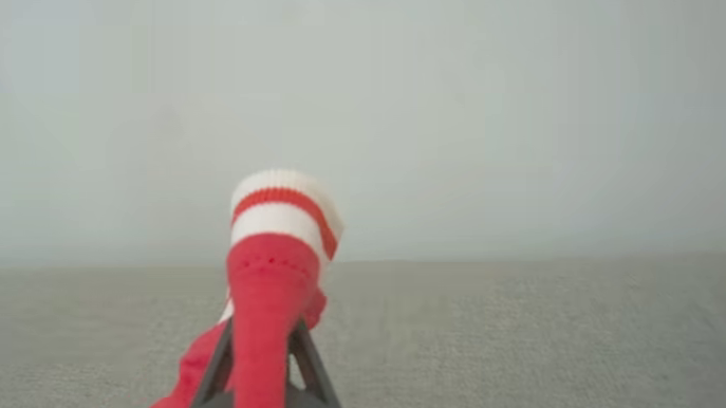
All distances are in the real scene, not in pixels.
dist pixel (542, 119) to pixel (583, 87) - 3.7 centimetres.
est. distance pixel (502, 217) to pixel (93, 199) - 41.4 centimetres.
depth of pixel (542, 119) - 47.7 centimetres.
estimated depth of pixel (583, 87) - 46.7 centimetres.
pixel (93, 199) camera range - 53.0 centimetres.
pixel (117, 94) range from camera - 48.9 centimetres.
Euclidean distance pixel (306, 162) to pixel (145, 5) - 19.1 centimetres.
